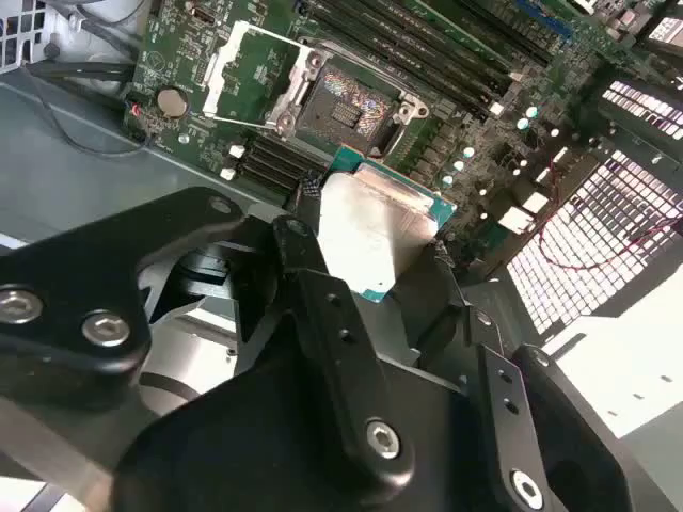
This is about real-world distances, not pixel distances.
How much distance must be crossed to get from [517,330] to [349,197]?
0.198 meters

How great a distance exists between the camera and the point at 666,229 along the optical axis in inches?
8.82

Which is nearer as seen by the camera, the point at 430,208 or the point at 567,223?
the point at 430,208

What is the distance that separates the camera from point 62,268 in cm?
6.8

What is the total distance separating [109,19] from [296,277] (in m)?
0.296

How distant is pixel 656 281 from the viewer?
0.698 ft

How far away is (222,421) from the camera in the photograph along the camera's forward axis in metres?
0.062

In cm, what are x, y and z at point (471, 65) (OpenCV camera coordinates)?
(8.8, -12.6, 28.2)

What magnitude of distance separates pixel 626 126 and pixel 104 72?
35.1 cm

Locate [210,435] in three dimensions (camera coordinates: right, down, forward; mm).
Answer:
(-18, 25, 59)

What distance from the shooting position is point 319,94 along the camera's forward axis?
0.293 metres

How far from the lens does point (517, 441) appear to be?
7.5 cm

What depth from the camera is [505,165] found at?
0.316m

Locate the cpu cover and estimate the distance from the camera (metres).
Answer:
[240, 69], 0.289 metres

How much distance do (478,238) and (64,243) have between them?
0.334 metres

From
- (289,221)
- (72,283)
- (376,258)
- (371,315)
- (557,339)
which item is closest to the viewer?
(72,283)

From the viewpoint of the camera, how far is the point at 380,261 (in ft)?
0.490

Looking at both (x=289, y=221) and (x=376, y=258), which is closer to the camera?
(x=289, y=221)
